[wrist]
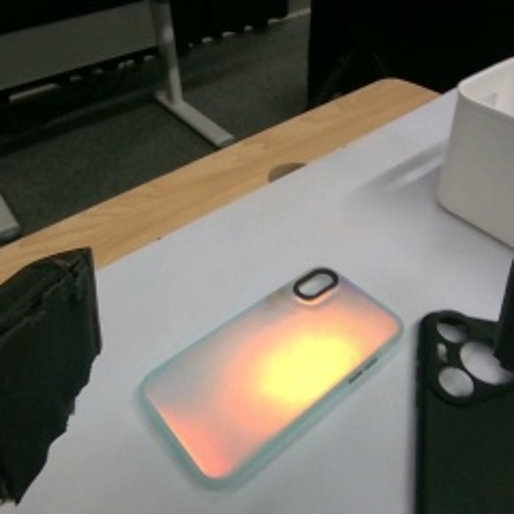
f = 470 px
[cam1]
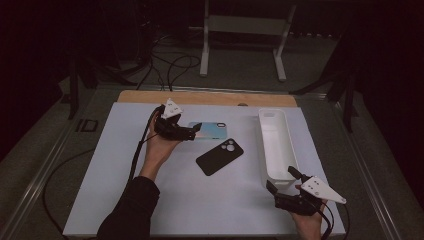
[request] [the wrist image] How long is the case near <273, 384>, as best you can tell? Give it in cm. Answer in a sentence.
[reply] The object referred to as the case near <273, 384> is roughly 14.4 cm long.
